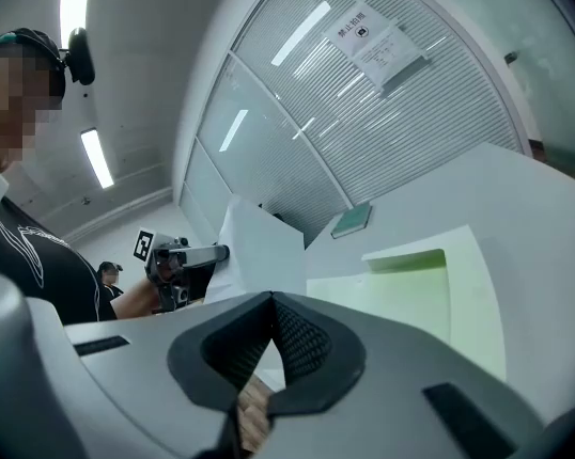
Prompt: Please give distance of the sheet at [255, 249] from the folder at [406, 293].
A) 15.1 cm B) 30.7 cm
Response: B

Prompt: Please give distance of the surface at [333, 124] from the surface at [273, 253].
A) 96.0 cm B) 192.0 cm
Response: A

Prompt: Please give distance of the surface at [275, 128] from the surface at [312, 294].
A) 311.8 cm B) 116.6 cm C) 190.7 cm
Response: B

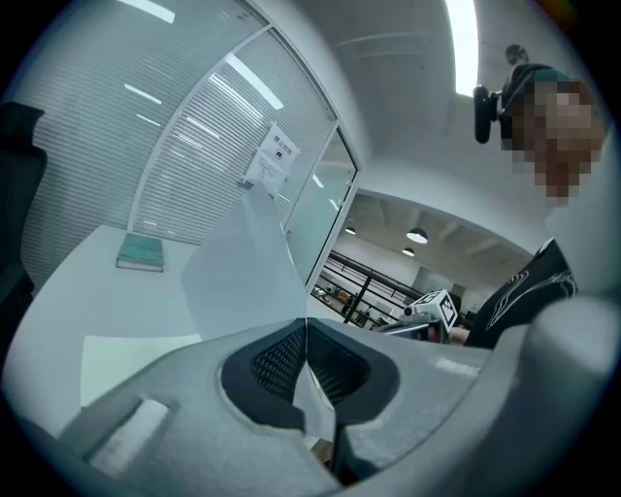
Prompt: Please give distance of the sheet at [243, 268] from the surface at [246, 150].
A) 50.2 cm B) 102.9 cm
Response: B

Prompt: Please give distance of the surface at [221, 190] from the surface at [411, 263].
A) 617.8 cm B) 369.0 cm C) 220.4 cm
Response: A

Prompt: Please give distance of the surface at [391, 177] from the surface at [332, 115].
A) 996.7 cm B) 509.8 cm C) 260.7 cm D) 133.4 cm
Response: D

